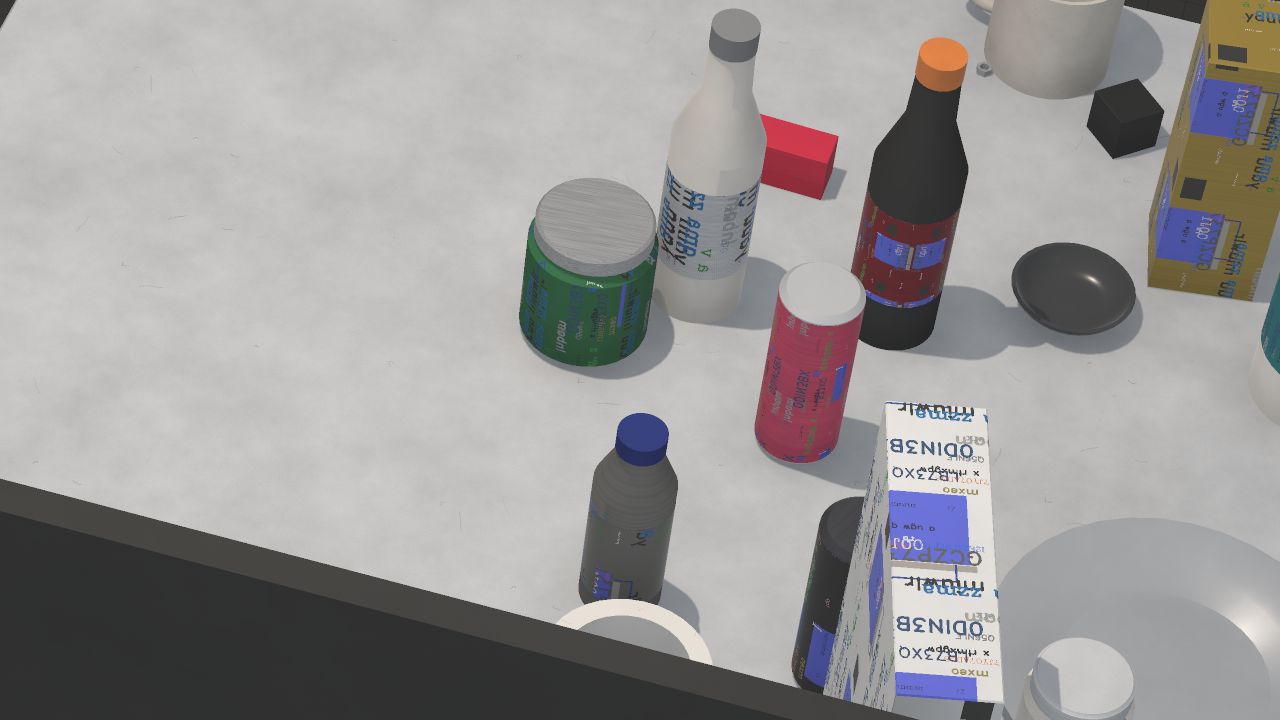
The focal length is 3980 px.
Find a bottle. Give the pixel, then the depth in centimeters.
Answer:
(712, 180), 246.2 centimeters

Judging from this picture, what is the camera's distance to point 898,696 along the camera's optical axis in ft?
6.476

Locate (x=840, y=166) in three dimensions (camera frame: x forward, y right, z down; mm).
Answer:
(2669, 134, -130)

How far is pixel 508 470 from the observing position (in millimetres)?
2454

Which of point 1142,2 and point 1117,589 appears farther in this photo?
point 1142,2

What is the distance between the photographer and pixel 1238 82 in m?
2.482

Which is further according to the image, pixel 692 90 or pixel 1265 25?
pixel 692 90

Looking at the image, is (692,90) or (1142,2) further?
(1142,2)

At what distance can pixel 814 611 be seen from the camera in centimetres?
230.5

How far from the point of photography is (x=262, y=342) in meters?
2.507

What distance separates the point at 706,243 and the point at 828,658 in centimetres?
31.4

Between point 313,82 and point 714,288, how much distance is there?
13.09 inches

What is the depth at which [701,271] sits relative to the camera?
2.521 metres

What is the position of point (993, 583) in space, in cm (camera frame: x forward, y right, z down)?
(202.9, 18.0, 11.4)

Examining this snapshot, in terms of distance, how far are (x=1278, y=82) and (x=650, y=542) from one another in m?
0.503

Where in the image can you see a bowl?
[1073,288]

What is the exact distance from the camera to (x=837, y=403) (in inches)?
96.32

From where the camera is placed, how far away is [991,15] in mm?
2740

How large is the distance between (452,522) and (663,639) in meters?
0.172
